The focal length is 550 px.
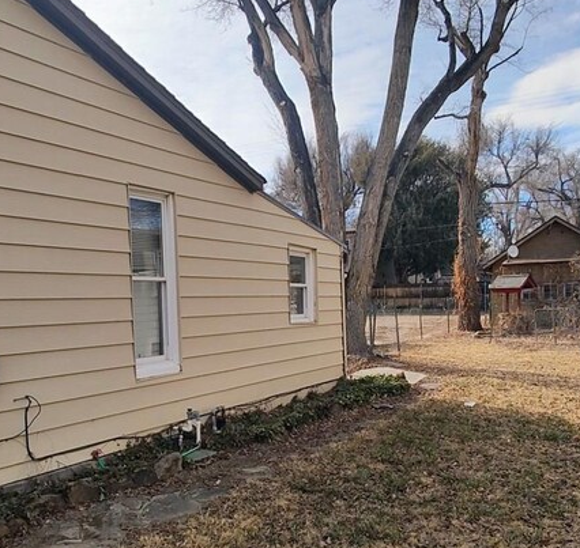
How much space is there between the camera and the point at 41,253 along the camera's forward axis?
398 centimetres

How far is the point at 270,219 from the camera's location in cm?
682

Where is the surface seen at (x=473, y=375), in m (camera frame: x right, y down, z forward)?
(3.40, 1.92, 10.47)

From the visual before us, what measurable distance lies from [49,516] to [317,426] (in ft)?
12.0

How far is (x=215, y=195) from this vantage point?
19.2 ft

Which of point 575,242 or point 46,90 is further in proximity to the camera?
point 575,242

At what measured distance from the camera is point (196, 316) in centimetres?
545

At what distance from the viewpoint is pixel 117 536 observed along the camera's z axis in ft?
11.0

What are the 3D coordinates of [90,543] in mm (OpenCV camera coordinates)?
(-1242, 1677, 3245)

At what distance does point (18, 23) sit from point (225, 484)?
3892mm

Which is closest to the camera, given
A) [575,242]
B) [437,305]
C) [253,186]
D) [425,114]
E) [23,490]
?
[23,490]

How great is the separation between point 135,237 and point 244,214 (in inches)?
66.3

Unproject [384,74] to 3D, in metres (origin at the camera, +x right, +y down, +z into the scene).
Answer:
(2.34, -5.01, 14.33)

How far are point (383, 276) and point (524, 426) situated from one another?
30.2m

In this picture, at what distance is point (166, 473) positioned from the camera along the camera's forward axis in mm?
4507

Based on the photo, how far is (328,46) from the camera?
39.4ft

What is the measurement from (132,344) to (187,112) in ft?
7.43

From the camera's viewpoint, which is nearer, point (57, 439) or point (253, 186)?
point (57, 439)

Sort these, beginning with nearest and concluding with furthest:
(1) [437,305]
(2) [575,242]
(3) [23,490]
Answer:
(3) [23,490] → (2) [575,242] → (1) [437,305]

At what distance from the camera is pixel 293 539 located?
3401 mm

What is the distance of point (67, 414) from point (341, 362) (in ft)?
16.7

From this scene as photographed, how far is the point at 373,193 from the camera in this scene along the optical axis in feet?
39.6

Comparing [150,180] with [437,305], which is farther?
[437,305]
